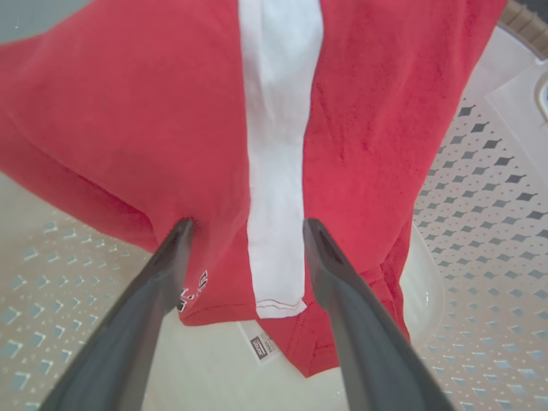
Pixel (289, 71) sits 113 mm from the camera.
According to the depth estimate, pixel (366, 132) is 146 mm from the camera.
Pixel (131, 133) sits 87 mm from the camera.
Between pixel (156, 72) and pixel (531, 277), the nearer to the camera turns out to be pixel (156, 72).
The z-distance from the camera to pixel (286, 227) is 163 mm.
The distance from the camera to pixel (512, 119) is 166 mm.
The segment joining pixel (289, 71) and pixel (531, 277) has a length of 203 mm.
